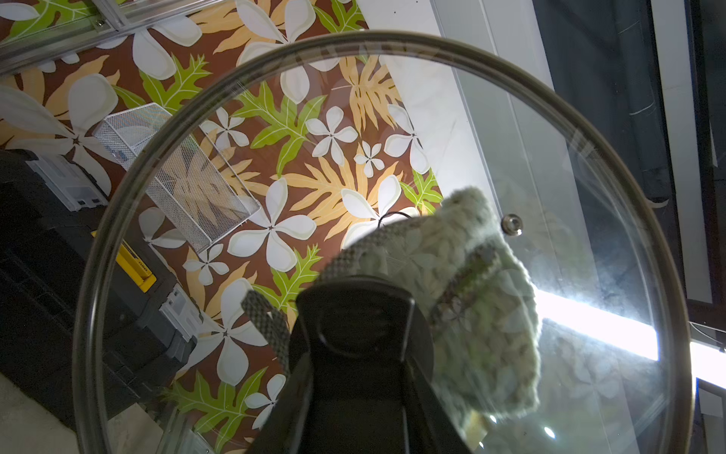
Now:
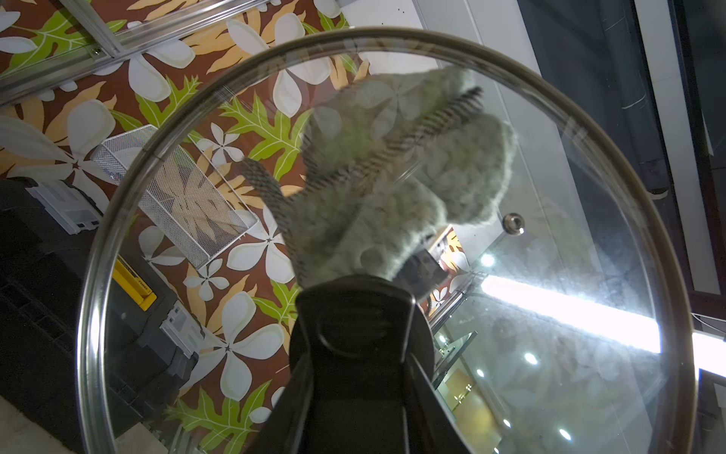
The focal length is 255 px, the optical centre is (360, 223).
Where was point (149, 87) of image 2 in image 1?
[154, 64]
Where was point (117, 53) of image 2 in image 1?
[121, 26]
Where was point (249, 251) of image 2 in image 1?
[250, 238]
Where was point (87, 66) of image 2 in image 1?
[90, 38]
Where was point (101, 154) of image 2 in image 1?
[103, 130]
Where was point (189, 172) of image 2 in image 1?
[191, 155]
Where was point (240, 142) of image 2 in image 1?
[245, 126]
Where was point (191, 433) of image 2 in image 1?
[186, 415]
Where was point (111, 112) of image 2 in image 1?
[114, 87]
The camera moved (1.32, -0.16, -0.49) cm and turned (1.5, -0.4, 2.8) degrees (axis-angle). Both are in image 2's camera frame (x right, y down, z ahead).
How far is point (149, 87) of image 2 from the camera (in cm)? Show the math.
Match in image 1: (154, 64)
Lens distortion: small, but non-square pixels can throw off triangulation
Estimated depth ≈ 58.6 cm
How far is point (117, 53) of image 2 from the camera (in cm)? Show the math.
Match in image 1: (121, 26)
Lens distortion: small, but non-square pixels can throw off triangulation
Estimated depth ≈ 54.4 cm
